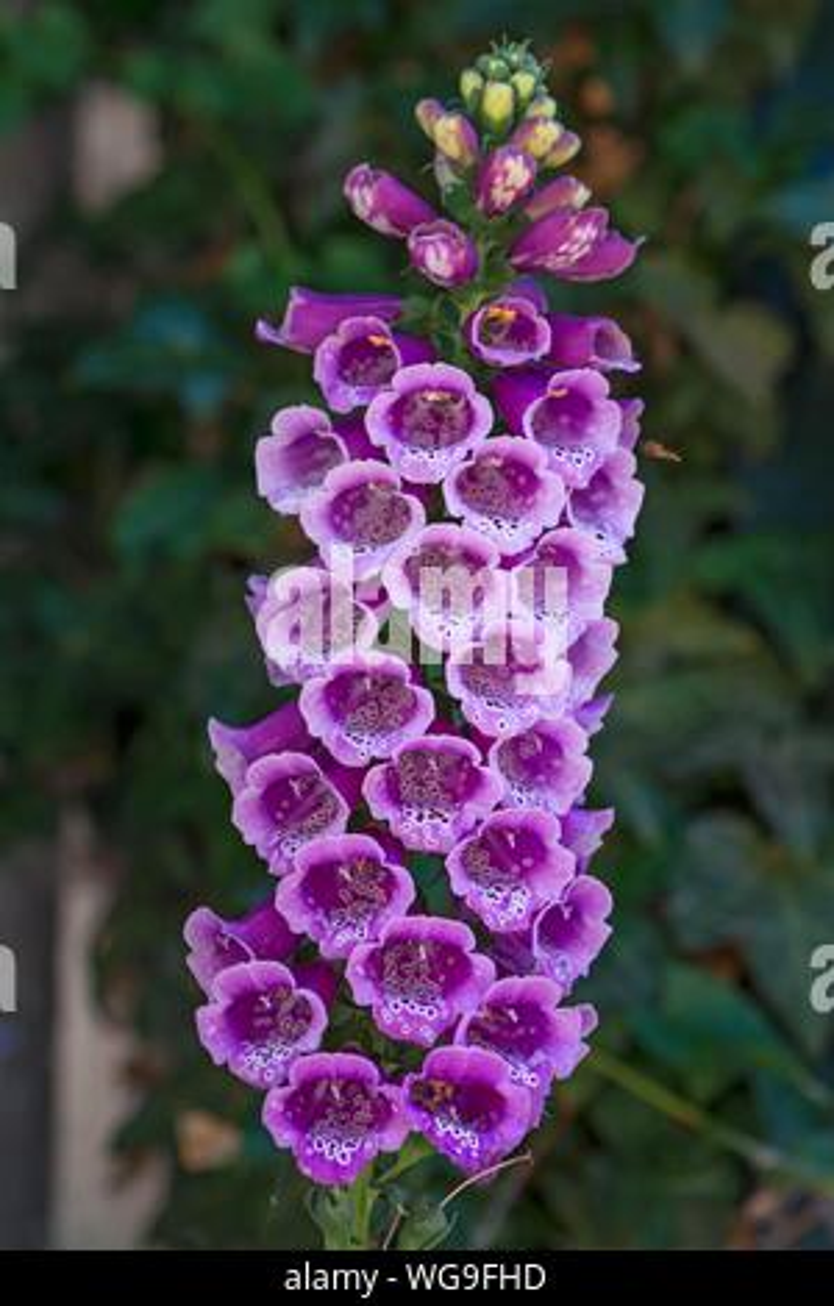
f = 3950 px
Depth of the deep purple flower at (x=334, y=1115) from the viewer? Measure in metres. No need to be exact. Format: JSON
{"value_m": 0.97}

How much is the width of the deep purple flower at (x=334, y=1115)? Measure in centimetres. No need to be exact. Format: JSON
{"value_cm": 4}

